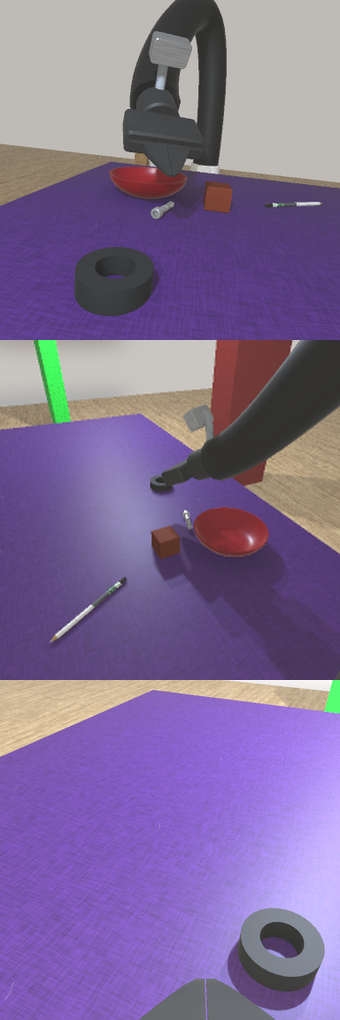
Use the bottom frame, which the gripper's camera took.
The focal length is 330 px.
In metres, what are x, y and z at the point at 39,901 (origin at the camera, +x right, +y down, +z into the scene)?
(-0.115, 0.046, 0.298)

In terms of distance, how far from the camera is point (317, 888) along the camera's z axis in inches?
11.94

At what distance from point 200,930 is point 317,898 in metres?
0.12

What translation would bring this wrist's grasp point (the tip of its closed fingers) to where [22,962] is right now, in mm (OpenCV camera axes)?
(-125, 23, 100)

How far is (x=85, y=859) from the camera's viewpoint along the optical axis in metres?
0.34

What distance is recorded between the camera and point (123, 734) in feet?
2.09

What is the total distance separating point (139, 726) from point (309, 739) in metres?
0.34

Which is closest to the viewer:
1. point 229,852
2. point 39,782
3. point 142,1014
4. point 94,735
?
point 142,1014

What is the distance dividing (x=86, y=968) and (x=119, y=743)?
45.5cm

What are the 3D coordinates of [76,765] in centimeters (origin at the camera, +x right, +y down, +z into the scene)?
(-14.7, -13.4, 52.7)

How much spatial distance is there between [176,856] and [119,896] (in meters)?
0.08

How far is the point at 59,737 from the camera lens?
2.059 feet

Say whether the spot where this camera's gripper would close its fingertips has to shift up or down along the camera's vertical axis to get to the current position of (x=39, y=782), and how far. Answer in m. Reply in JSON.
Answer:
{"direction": "up", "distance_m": 0.158}

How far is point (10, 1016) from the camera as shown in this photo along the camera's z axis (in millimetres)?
219

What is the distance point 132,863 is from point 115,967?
0.12m

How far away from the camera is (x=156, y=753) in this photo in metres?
0.56

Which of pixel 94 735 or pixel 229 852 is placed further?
pixel 94 735

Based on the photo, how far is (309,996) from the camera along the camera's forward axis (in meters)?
0.22

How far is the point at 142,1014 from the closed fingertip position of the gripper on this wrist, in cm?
8.9

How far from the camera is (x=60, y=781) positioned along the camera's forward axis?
0.48m

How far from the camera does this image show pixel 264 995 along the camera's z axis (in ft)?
0.73

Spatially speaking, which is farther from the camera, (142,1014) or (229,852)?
(229,852)

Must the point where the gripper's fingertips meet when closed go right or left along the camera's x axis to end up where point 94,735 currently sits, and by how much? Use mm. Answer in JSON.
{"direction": "left", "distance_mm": 160}

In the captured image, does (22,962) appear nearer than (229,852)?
Yes

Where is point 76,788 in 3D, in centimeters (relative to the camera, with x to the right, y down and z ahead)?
(-13.1, -8.5, 46.5)

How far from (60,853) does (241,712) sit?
588 mm

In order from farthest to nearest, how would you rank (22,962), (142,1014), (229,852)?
(229,852), (22,962), (142,1014)
